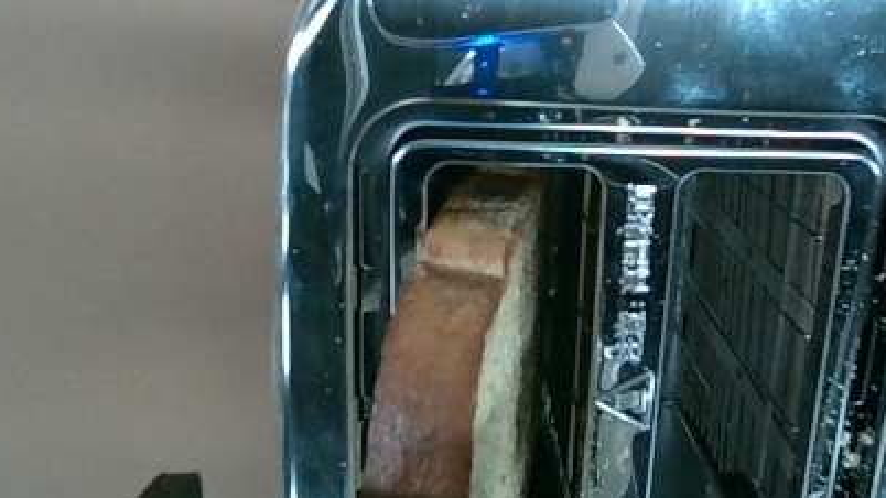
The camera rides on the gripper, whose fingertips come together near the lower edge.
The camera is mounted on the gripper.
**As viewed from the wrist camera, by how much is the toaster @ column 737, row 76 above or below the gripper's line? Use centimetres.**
Up 8.0 cm.

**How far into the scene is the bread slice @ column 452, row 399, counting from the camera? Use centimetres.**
14.2 cm.

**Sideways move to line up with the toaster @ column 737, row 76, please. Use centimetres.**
Right 5.5 cm.

